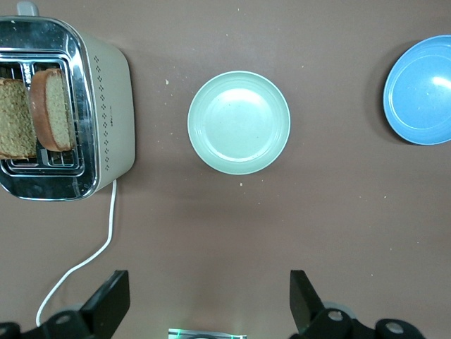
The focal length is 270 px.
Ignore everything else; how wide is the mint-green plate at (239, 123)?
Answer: roughly 7.9 in
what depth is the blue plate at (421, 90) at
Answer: About 20.6 in.
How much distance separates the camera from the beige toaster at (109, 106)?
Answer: Roughly 16.6 in from the viewpoint.
